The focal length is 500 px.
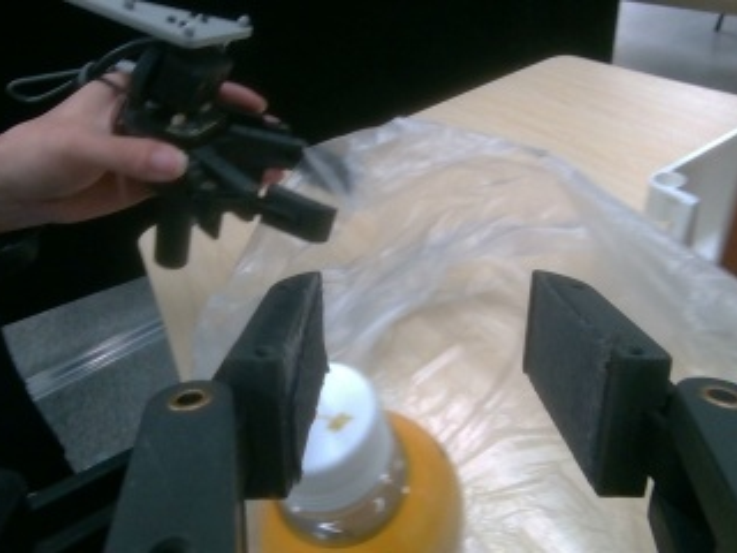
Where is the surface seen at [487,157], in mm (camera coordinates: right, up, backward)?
(64, 63, -265)

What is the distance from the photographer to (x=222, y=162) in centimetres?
28.3

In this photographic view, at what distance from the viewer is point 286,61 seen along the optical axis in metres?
1.145

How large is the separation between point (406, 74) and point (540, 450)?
124.3cm

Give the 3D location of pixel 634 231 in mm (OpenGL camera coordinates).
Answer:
(119, 20, -220)

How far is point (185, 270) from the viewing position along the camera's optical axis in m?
0.468

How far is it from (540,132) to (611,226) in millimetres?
338

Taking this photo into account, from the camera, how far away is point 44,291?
1382 mm

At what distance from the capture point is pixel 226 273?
453 mm

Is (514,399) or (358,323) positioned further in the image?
(358,323)

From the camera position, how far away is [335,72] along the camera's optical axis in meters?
1.222

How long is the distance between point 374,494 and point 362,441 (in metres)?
0.017

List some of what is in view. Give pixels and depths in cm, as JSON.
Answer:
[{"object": "white-capped orange juice bottle", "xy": [355, 485], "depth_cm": 10.9}]

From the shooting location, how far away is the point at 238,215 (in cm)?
28.2

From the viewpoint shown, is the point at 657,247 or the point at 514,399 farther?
the point at 514,399

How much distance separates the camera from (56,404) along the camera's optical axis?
1.292 meters

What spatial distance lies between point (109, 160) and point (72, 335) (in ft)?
4.714

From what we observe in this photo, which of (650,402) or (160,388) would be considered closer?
(650,402)
